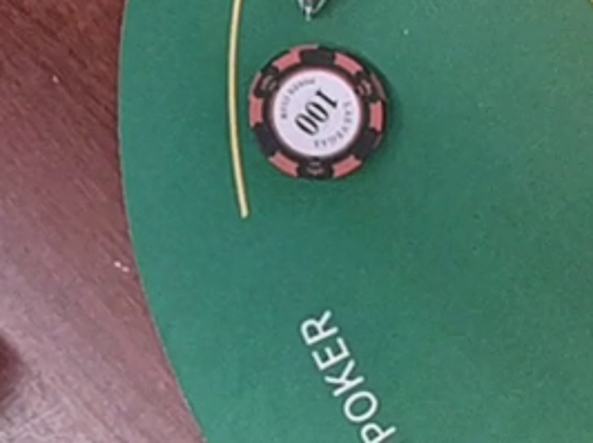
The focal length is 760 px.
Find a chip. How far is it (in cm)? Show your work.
Position in the image: (315, 101)
Edges: (250, 112), (389, 112)
Size in the image = 389 - 250 = 139 px
Physical size ≈ 4.1 cm
Distance = focal length · physical size / size in the image = 760 · 4.1 / 139 = 22.4 cm
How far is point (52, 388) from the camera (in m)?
0.236
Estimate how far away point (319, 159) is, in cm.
22.1
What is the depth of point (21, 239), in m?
0.234
